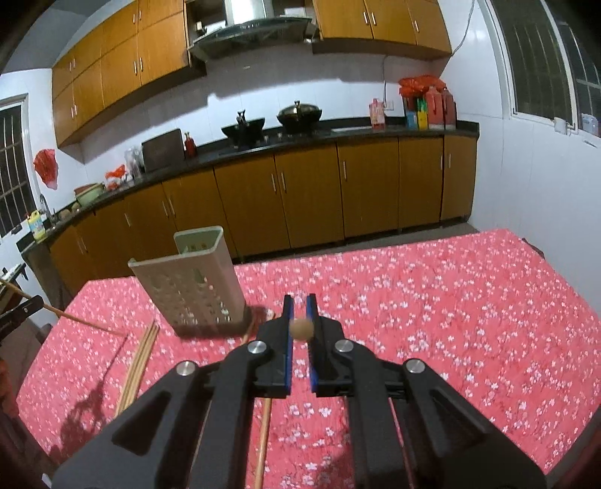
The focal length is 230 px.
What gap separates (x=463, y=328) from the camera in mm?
245

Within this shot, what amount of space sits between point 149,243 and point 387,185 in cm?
175.5

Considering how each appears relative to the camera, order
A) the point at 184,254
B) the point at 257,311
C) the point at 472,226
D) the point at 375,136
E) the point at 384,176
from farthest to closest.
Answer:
the point at 472,226
the point at 384,176
the point at 375,136
the point at 257,311
the point at 184,254

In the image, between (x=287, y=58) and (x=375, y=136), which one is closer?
(x=375, y=136)

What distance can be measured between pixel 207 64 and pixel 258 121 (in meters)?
0.831

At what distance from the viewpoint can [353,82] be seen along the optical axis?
5.047 ft

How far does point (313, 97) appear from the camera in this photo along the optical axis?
1.592 m

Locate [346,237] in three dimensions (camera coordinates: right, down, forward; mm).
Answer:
(325, -57, 1601)

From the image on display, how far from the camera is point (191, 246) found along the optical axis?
295mm

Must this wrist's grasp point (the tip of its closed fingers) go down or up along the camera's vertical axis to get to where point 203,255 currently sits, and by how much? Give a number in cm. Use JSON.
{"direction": "up", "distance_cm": 2.5}

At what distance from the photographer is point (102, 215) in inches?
51.51

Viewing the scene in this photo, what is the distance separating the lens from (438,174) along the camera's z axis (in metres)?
1.391

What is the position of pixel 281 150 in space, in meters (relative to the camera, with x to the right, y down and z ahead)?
(-0.107, -0.554, 1.273)

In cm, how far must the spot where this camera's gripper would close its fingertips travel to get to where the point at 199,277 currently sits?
17.4

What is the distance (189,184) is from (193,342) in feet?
4.124

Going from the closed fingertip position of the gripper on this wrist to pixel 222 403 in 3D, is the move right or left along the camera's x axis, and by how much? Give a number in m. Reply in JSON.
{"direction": "left", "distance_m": 0.022}

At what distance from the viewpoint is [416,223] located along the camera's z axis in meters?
1.585

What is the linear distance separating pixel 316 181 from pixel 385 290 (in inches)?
44.72

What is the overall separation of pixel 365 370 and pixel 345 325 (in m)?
0.250

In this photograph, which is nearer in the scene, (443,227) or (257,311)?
(257,311)

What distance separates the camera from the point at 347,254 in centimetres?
44.6

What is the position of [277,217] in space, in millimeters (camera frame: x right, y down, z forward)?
(-144, -180, 1478)

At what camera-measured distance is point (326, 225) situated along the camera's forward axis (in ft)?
5.057

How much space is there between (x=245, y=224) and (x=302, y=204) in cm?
39.5

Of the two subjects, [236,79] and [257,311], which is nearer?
[257,311]

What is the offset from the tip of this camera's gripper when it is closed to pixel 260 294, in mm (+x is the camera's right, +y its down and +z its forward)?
(-67, 46, 250)

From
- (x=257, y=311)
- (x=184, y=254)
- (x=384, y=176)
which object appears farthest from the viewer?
(x=384, y=176)
